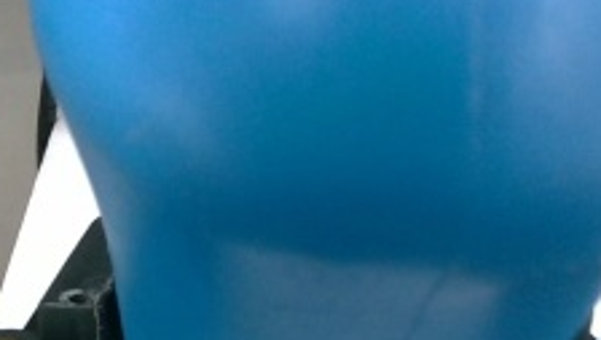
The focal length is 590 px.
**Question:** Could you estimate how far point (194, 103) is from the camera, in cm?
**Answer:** 4.0cm

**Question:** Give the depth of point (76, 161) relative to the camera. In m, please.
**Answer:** 0.302m

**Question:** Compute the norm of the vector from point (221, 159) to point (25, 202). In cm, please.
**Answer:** 118.1cm

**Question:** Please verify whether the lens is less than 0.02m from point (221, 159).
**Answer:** no

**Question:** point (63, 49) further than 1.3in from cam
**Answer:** yes

